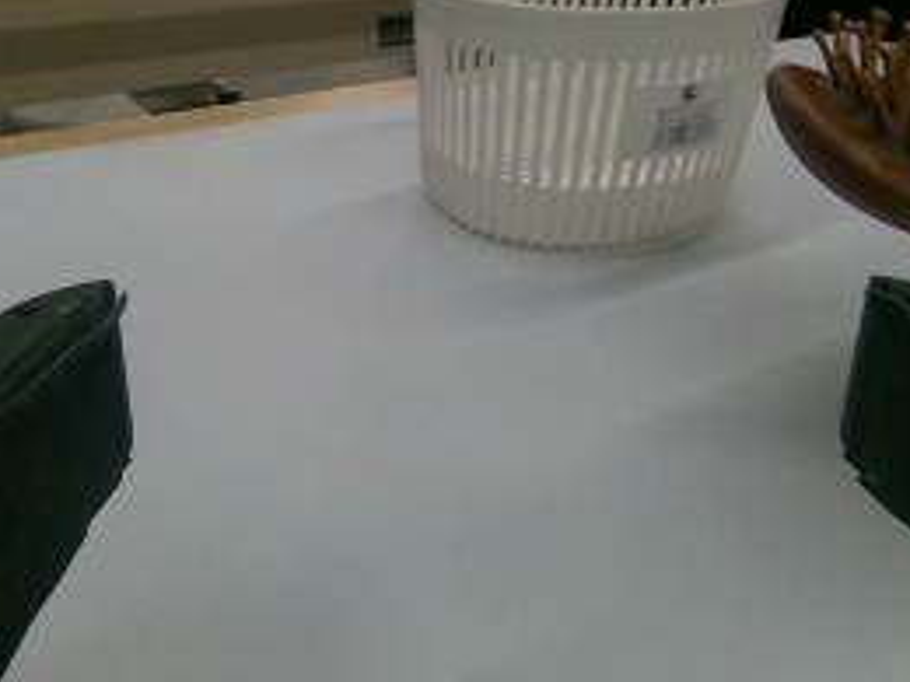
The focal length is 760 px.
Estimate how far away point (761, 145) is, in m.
0.43
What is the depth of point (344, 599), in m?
0.18
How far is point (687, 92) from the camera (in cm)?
28.8
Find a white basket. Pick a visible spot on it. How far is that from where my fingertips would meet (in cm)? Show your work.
Where the fingertips would meet: pixel (468, 312), depth ≈ 11.4 cm
White basket: pixel (596, 54), depth ≈ 27.3 cm
Forward = object depth - fingertip depth = 27.3 - 11.4 = 15.9 cm
Right of the fingertips ≈ 6.0 cm
Down from the fingertips ≈ -8.2 cm
Total distance = √(forward² + right² + down²) = √(15.9² + 6.0² + (-8.2)²) = 18.9 cm
